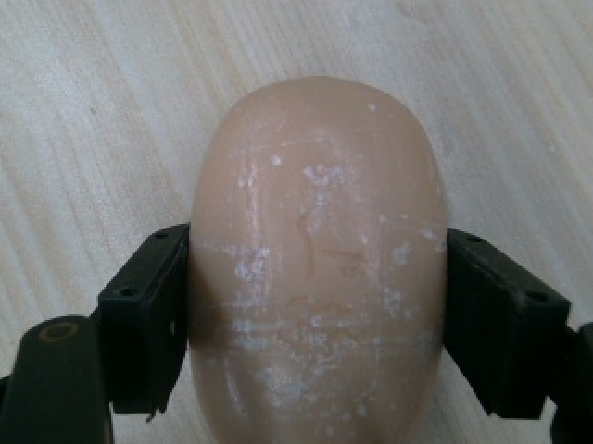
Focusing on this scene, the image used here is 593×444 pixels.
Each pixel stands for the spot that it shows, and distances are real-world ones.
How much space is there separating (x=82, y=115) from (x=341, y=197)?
77 millimetres

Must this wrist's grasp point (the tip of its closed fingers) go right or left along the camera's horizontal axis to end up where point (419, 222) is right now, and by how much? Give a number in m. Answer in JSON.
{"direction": "right", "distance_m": 0.021}

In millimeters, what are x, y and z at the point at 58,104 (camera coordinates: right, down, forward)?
(-64, -32, 105)

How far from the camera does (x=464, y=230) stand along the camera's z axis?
11.1 cm

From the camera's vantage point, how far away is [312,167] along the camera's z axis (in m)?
0.073

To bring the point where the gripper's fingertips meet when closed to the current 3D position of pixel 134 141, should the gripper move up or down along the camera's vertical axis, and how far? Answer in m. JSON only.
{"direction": "up", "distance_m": 0.028}

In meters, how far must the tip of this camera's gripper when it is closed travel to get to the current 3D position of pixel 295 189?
0.042

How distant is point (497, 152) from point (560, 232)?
2.7 cm

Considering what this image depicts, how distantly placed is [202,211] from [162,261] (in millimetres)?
12

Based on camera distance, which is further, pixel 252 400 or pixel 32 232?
pixel 32 232

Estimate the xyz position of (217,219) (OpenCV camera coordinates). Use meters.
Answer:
(-0.015, -0.001, 0.075)

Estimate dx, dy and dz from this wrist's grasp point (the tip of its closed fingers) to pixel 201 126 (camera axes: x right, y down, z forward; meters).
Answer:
(-0.028, -0.032, -0.006)

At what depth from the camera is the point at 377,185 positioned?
0.074m

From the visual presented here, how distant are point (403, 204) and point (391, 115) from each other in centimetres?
1.8

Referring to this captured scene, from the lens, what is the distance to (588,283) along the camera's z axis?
11.2 centimetres

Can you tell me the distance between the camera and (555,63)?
11.2 centimetres

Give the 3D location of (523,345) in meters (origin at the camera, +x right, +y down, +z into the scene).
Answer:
(0.037, 0.020, 0.068)

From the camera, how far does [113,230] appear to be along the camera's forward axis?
106mm

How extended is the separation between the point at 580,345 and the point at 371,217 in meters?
0.037

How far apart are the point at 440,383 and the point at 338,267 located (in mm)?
62

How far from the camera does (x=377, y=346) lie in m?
0.072

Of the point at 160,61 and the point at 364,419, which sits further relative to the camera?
the point at 160,61

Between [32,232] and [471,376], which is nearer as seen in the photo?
[471,376]

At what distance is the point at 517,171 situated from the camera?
11.1 cm

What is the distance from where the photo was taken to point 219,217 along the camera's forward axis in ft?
0.246
